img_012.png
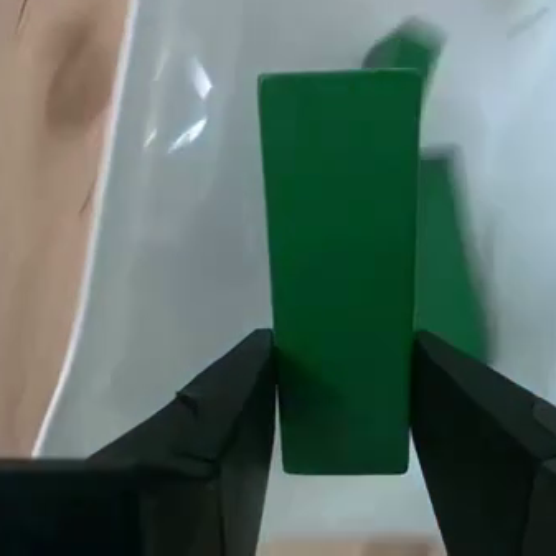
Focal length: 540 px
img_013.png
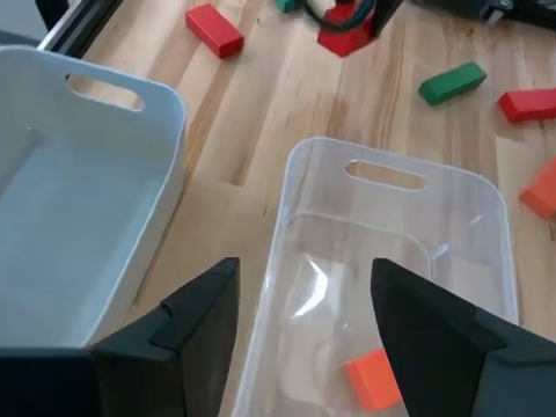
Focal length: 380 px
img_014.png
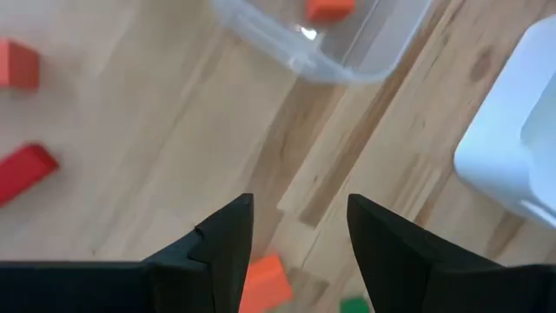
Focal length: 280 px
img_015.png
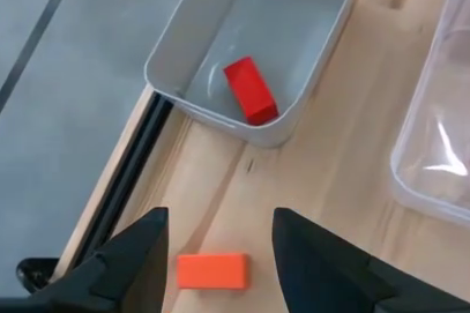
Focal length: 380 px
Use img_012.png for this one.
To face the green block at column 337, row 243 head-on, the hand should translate 0.4 cm to the left and 2.8 cm up.
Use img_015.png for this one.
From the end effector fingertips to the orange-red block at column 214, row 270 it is 22.9 cm.
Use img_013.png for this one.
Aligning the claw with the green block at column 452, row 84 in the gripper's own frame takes 16.5 cm to the right and 4.8 cm up.
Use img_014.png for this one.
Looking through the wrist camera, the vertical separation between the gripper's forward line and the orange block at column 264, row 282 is 12.6 cm down.
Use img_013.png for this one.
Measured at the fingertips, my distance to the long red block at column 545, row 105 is 39.6 cm.
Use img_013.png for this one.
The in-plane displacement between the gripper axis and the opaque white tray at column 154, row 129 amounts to 10.1 cm to the left and 1.9 cm up.
